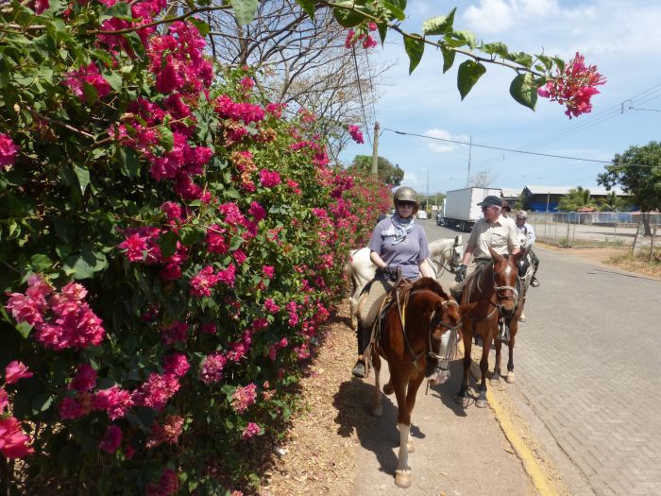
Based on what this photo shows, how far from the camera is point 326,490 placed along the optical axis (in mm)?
3842

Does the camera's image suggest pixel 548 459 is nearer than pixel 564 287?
Yes

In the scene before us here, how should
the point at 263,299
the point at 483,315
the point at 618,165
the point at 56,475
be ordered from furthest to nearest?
the point at 618,165 → the point at 483,315 → the point at 263,299 → the point at 56,475

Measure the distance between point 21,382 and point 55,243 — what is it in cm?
53

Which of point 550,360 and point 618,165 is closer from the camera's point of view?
point 550,360

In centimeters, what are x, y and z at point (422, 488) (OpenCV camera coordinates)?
(81, 213, 402)

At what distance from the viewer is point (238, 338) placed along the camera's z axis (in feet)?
10.3

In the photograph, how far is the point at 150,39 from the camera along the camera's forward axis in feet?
6.92

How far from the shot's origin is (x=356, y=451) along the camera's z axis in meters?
4.52

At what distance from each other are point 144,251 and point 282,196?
2070mm

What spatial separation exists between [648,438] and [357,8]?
5537mm

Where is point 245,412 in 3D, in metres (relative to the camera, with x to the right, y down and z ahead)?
(-0.66, 1.29, 3.56)

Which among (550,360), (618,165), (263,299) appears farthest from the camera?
(618,165)

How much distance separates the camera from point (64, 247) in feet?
5.13

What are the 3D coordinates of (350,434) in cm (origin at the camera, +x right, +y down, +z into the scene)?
(22, 198, 482)

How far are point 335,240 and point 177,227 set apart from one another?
216 inches

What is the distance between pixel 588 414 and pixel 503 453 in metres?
1.69

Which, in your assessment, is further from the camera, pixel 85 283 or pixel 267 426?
pixel 267 426

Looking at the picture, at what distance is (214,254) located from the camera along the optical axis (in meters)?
2.34

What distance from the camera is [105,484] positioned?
2.16 meters

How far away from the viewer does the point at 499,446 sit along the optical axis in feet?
15.6

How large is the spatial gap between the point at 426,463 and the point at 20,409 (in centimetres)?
376

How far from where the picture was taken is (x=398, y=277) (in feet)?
15.3
